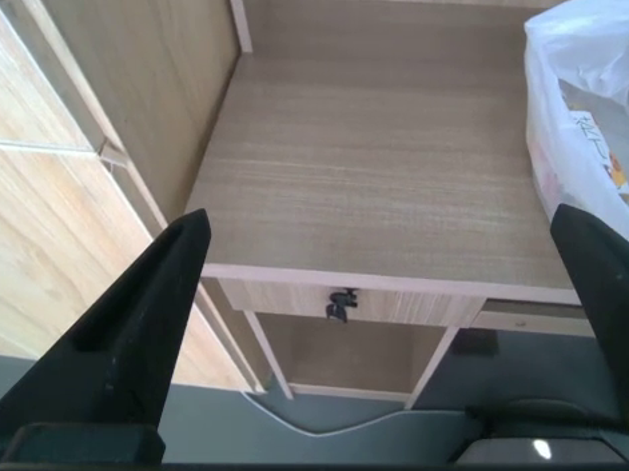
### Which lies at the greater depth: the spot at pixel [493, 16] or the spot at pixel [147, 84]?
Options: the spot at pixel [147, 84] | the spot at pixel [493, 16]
the spot at pixel [493, 16]

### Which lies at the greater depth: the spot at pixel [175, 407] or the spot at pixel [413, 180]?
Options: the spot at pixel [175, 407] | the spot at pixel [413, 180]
the spot at pixel [175, 407]

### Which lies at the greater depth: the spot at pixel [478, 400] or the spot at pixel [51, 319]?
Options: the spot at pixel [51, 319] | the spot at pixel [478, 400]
the spot at pixel [478, 400]

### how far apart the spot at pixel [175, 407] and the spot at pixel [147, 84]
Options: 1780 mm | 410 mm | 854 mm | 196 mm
854 mm

